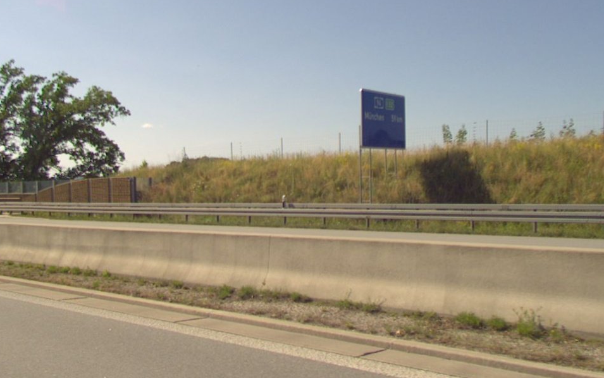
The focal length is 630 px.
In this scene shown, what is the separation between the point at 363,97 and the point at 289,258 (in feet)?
61.7

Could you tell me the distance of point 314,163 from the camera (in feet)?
106

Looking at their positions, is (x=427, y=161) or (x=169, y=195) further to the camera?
(x=169, y=195)

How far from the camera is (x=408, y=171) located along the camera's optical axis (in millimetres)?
28818

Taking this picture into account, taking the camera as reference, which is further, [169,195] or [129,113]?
[129,113]

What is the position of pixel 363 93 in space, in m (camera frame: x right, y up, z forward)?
(2.48, 3.81, 26.24)

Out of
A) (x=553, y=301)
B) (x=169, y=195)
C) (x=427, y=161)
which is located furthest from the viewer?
(x=169, y=195)

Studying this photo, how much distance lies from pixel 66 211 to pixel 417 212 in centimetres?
2187

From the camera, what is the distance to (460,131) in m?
35.0

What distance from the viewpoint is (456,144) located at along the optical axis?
93.1 ft

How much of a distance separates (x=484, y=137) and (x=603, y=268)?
2320 centimetres

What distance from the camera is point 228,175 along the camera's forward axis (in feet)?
116

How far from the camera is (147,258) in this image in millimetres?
10018

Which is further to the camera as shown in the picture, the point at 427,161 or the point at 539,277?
the point at 427,161

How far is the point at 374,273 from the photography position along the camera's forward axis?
751 cm

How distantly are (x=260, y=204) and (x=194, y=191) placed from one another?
5.26 m

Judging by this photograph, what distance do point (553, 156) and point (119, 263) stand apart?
64.5 feet

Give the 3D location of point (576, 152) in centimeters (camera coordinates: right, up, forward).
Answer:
(1028, 132, 2462)

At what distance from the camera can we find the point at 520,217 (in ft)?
65.8

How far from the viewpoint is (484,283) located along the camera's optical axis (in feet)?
22.1

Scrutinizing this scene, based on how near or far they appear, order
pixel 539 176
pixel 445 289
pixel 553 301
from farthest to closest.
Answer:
pixel 539 176
pixel 445 289
pixel 553 301

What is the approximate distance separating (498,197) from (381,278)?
1827 centimetres

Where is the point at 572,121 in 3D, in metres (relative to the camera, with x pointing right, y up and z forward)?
(12.67, 3.08, 30.74)
